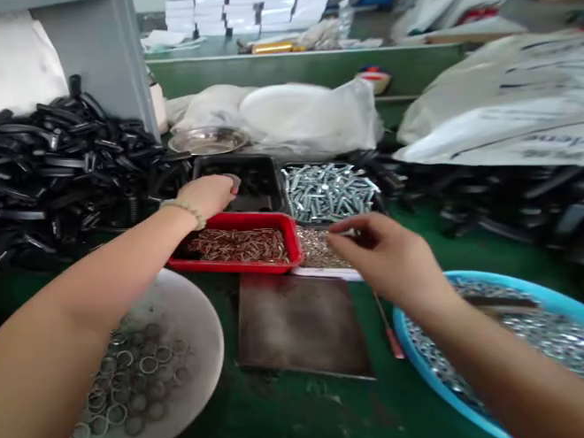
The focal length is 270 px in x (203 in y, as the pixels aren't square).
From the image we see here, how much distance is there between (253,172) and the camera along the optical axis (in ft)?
1.98

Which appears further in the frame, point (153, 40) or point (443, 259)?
point (153, 40)

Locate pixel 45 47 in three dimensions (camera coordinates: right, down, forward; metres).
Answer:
(-0.437, -0.429, 0.366)

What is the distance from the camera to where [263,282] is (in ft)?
1.37

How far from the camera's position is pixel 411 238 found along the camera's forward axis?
0.965ft

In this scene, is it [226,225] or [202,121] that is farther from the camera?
[202,121]

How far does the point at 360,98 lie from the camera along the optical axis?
0.59 metres

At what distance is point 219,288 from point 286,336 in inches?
4.96

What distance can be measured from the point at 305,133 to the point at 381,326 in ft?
1.61

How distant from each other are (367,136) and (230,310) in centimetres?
48.5

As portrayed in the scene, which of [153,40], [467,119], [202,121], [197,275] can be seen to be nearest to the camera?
[197,275]

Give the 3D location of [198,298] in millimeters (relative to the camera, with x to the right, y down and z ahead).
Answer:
(-128, 150, 365)

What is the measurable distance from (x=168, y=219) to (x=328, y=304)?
0.27 m

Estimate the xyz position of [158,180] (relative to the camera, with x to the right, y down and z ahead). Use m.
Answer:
(-0.236, -0.095, 0.450)

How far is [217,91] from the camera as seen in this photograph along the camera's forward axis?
699 mm

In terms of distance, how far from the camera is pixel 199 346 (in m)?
0.33

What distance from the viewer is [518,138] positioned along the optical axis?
0.55m

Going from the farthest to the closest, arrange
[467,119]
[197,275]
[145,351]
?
[467,119], [197,275], [145,351]

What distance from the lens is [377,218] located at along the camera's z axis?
1.003ft

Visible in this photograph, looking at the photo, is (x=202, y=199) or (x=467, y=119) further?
(x=467, y=119)

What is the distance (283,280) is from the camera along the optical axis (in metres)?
0.43

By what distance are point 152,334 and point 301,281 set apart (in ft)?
0.76

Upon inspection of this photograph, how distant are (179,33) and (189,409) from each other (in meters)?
2.22
